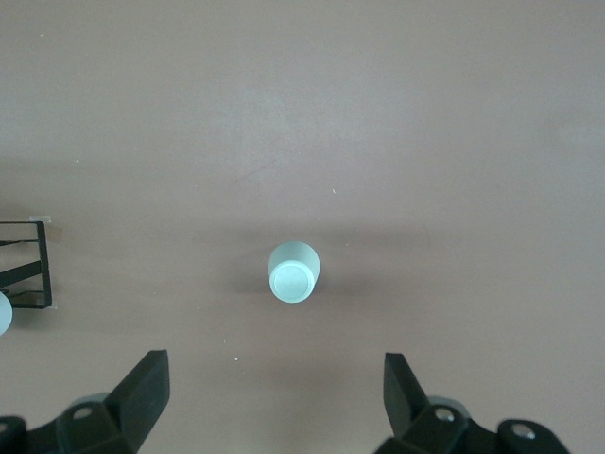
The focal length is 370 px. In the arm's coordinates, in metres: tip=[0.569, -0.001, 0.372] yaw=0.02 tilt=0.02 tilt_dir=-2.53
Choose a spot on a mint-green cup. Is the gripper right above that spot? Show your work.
Mint-green cup: pixel (295, 265)
Spot straight below the gripper: (299, 236)
Error right in the picture ≈ -0.003 m
Error up in the picture ≈ -0.023 m
Picture right, in the arm's axes = (cos(yaw), sin(yaw)) = (cos(0.02), sin(0.02)) = (1.000, 0.020)
Picture up, in the arm's axes = (-sin(yaw), cos(yaw)) = (-0.020, 1.000)
Move = error right * picture right + error up * picture up = -0.003 * (1.000, 0.020) + (-0.023) * (-0.020, 1.000) = (-0.003, -0.023) m
Target = tip + move = (0.569, -0.001) + (-0.003, -0.023) = (0.566, -0.024) m
Distance to move = sqrt((-0.003)^2 + (-0.023)^2) = 0.023 m
Lined up (within 0.02 m)? 0.023 >= 0.02, so no
